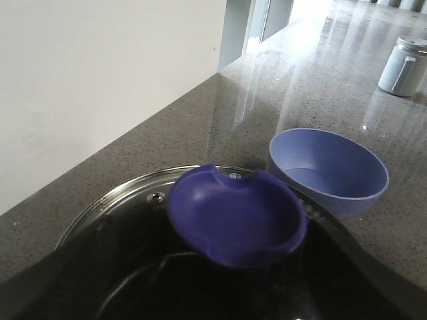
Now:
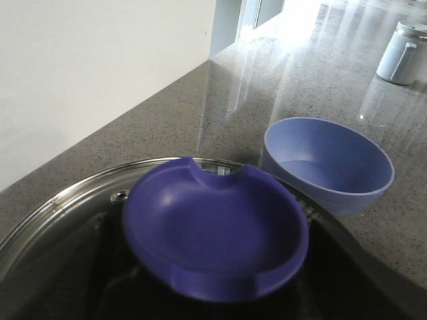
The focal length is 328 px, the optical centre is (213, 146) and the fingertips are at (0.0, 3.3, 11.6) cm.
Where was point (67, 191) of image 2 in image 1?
[111, 193]
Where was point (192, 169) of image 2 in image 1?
[215, 173]
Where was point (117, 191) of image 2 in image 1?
[151, 192]
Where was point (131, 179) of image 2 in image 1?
[162, 183]
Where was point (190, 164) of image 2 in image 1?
[213, 169]
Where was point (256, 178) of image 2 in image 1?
[265, 180]
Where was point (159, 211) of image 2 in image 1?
[192, 205]
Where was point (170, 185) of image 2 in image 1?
[198, 185]
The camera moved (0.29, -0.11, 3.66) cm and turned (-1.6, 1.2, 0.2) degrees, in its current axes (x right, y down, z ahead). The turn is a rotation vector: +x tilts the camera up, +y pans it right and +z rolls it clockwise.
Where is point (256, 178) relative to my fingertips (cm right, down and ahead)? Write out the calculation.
Same point in image 1: (265, 180)
Lens distortion: small
Corrected for the turn = (265, 180) rotated by (1.6, -1.2, -0.2) degrees = (258, 171)
Disparity in y = 171 - 178 = -7 px, too small to triangulate
Depth by eye: about 12.2 cm
Right of the camera = (x - centre x) * depth / focal length = (256 - 213) * 12.2 / 328 = 1.6 cm
Down from the camera = (y - centre y) * depth / focal length = (178 - 146) * 12.2 / 328 = 1.2 cm
Offset = (right, down, depth) - fingertips = (1.6, 1.2, 12.2) - (0.0, 3.3, 11.6) = (1.6, -2.1, 0.6) cm
Would the fingertips close on that exact spot? no
